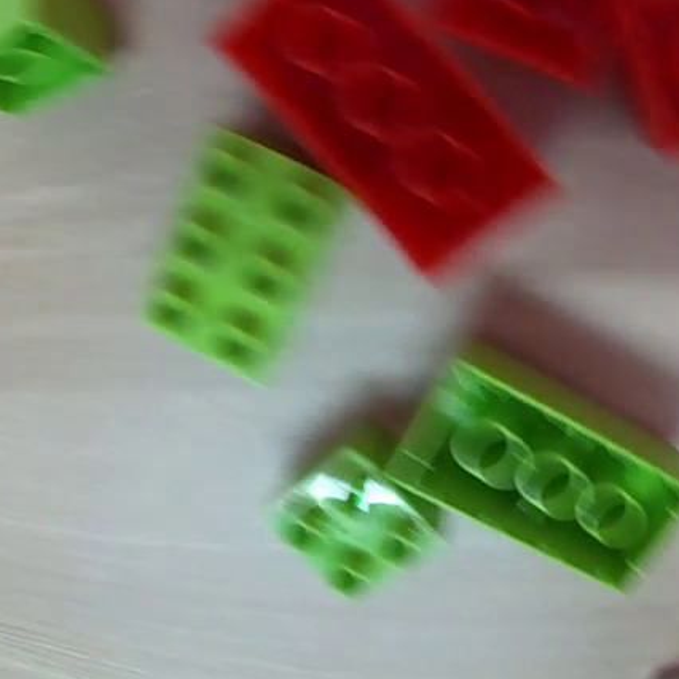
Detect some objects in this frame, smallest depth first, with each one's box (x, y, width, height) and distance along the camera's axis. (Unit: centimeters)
green toy brick: [147, 131, 199, 248]; 13.0 cm
green toy brick: [274, 427, 168, 169]; 15.0 cm

